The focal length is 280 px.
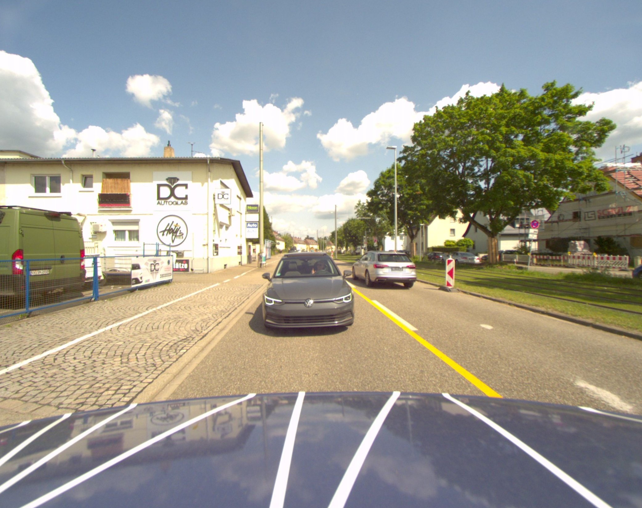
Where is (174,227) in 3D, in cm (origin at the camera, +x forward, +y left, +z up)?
(1722, 944, 169)

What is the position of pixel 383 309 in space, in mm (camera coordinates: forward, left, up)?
(7624, -1625, -1464)

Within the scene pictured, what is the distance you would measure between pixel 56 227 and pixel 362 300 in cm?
919

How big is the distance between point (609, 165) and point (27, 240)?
144 ft

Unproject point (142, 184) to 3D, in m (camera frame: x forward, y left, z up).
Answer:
(17.06, 11.48, 4.44)

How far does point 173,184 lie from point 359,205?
4383 centimetres

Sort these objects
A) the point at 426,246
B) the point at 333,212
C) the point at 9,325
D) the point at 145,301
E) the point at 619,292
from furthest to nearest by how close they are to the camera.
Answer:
the point at 426,246
the point at 333,212
the point at 619,292
the point at 145,301
the point at 9,325

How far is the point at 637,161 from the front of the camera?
30.6 meters

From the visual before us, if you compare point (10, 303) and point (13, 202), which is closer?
point (10, 303)

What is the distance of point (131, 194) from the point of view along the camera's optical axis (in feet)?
55.8

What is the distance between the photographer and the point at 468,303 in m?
8.99

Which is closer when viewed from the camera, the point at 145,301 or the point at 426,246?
the point at 145,301

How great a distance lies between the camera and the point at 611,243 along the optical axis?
90.5 ft

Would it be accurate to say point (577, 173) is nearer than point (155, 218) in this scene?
No

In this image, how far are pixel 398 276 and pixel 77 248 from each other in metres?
9.87

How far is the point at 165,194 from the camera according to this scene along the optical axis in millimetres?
17123

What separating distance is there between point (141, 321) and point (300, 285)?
3857 millimetres

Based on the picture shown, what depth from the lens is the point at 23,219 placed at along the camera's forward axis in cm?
641

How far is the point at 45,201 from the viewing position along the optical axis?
54.6ft

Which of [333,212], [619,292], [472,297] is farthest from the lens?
[333,212]

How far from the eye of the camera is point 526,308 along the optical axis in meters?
7.89

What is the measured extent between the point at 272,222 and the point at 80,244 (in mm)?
65277

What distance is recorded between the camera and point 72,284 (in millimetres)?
6807
